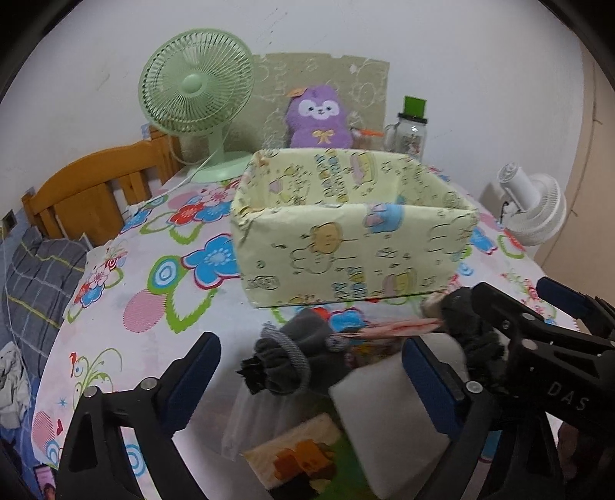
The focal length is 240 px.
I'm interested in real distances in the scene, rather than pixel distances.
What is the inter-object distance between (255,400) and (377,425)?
9.0cm

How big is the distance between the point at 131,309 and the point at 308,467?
22.7cm

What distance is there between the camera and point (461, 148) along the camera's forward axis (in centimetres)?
57.5

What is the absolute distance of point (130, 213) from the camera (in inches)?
13.46

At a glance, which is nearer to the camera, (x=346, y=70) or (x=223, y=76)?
(x=223, y=76)

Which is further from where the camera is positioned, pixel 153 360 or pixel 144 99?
pixel 144 99

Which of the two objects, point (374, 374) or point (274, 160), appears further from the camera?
point (274, 160)

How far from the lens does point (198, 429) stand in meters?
0.126

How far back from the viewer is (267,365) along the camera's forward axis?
119mm

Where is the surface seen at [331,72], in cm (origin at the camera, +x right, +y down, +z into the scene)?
(5.5, -48.9, 43.9)

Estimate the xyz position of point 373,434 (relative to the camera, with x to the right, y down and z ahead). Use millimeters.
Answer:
(31, 82, 93)

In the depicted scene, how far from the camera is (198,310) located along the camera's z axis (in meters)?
0.205

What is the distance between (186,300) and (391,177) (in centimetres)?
28.2

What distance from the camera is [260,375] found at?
121 millimetres

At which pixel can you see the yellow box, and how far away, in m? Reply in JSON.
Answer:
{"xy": [346, 246], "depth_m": 0.160}

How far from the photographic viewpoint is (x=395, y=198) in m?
0.296

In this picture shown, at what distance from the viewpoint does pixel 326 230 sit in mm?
148

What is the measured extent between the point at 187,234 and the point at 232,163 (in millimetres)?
244
